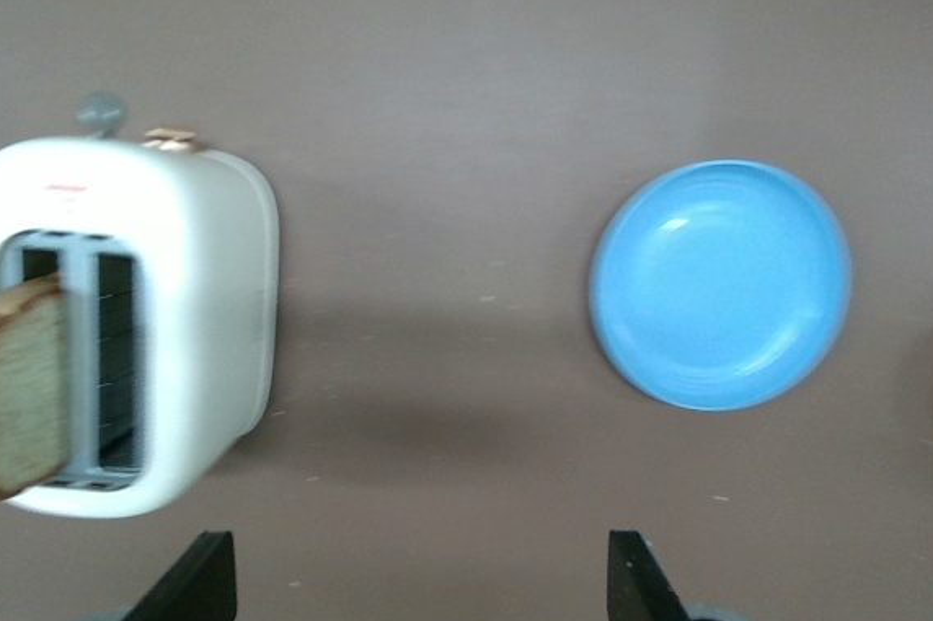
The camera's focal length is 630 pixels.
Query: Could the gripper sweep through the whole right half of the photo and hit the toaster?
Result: no
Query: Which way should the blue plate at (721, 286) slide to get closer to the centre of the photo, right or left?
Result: left
